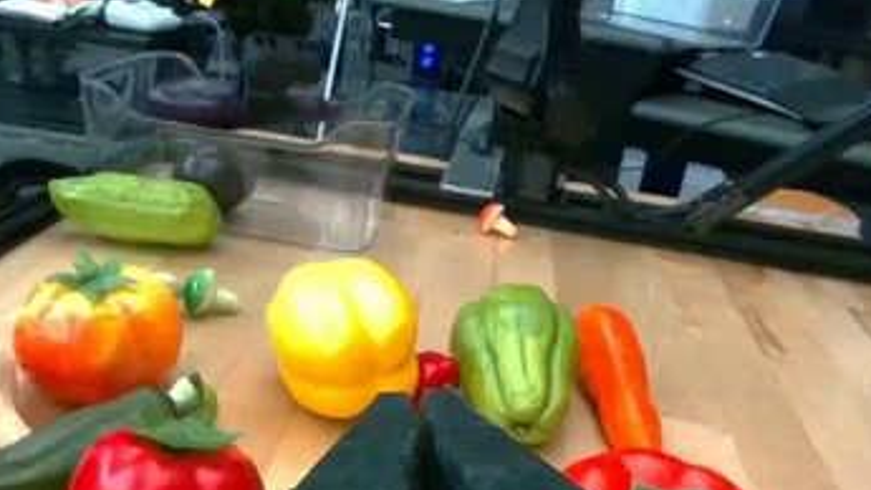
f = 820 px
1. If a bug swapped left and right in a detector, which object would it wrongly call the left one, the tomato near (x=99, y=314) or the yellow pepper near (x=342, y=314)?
the yellow pepper
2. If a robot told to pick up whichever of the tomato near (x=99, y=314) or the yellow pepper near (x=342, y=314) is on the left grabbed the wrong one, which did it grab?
the yellow pepper
